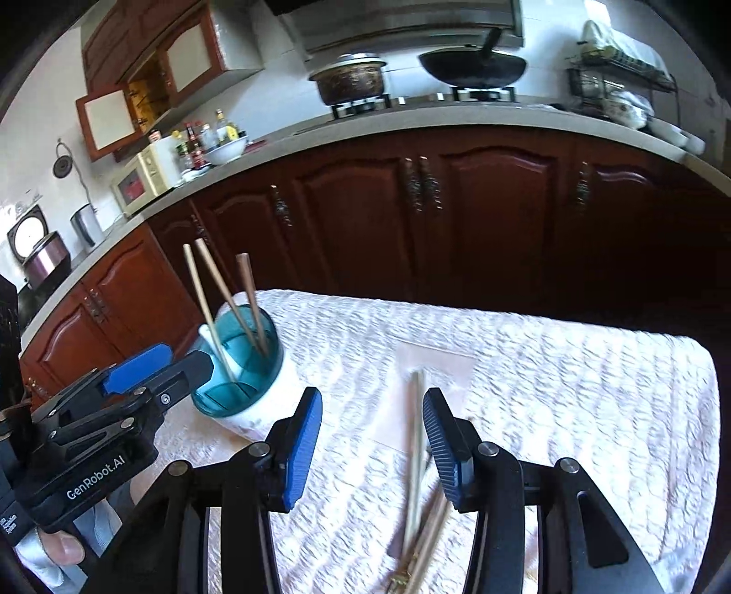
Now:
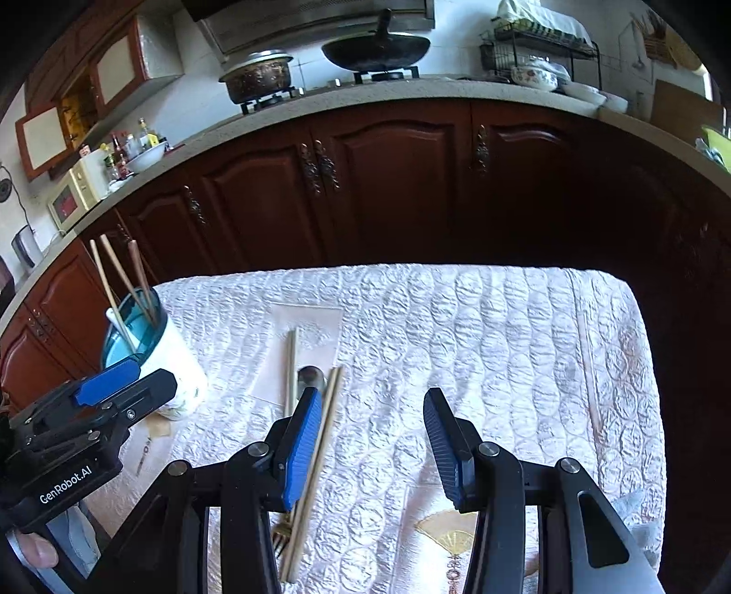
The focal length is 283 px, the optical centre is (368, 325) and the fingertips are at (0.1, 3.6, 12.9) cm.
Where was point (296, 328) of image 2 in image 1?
[422, 370]
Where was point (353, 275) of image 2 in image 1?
[488, 323]
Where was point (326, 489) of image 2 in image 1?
[449, 539]
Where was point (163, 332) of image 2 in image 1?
[281, 367]
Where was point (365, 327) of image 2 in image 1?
[496, 380]
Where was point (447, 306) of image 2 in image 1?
[574, 367]
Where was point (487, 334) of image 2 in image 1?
[603, 397]
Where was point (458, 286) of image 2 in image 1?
[585, 348]
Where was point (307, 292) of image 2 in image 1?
[438, 334]
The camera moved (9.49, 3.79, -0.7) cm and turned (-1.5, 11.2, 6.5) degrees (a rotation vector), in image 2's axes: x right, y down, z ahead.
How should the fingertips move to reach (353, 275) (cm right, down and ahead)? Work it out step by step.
Same point in image 1: (488, 323)
Lens distortion: too large to triangulate
Depth ≈ 33.9 cm
Right of the camera = (x − centre x) × depth / focal length = (353 − 368) × 33.9 / 283 = -1.8 cm
Down from the camera = (y − centre y) × depth / focal length = (275 − 325) × 33.9 / 283 = -6.0 cm
From the fingertips = (right, down, depth) − fingertips = (-1.8, -6.0, 33.9) − (0.1, 3.6, 12.9) = (-1.9, -9.6, 21.0) cm
Between the fingers? no
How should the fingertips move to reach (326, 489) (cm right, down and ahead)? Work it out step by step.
Same point in image 1: (449, 539)
Lens distortion: too large to triangulate
Depth ≈ 22.3 cm
Right of the camera ≈ -3.8 cm
Down from the camera ≈ 14.9 cm
From the fingertips = (right, down, depth) − fingertips = (-3.8, 14.9, 22.3) − (0.1, 3.6, 12.9) = (-3.9, 11.3, 9.4) cm
Between the fingers? no
